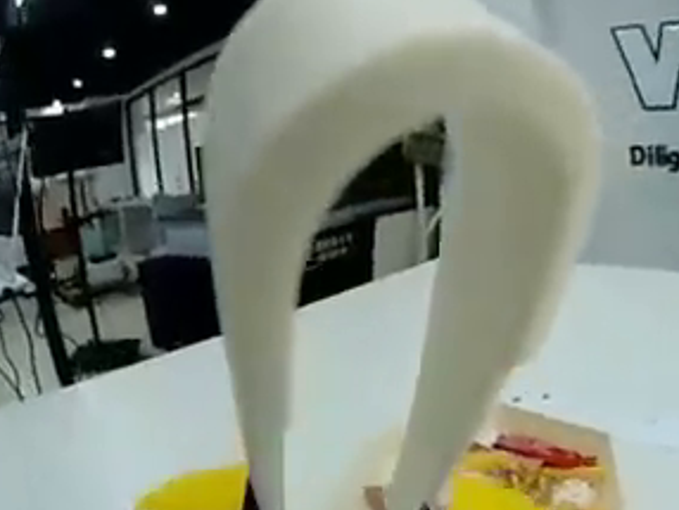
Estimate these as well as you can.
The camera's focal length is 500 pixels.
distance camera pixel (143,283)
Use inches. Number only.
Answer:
106.9
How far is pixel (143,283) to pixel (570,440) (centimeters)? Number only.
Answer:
268.9
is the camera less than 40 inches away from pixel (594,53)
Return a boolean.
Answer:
false
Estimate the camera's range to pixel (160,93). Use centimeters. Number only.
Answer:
494.7
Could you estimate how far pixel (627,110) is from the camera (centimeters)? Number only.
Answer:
220.9
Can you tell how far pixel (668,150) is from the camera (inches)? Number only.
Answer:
82.9
